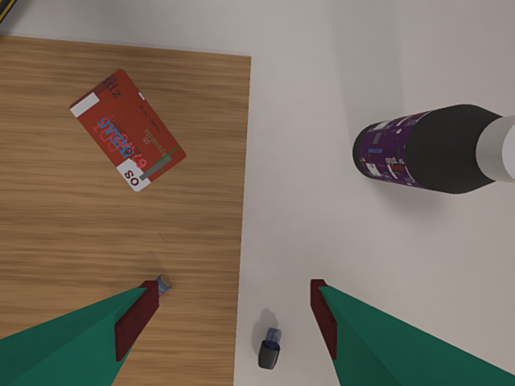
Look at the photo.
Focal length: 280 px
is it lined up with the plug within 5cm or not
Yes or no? No
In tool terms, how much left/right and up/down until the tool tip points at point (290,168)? 4.1cm to the right, 5.8cm up
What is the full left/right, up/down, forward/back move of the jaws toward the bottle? 10.5cm to the right, 6.7cm up, 2.0cm forward
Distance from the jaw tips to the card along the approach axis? 10.9cm
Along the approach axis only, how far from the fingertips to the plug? 11.6cm
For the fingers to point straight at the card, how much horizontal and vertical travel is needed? 9.5cm to the left, 8.9cm up
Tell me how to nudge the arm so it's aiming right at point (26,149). 17.7cm to the left, 7.3cm up
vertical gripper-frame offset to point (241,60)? 14.5cm up
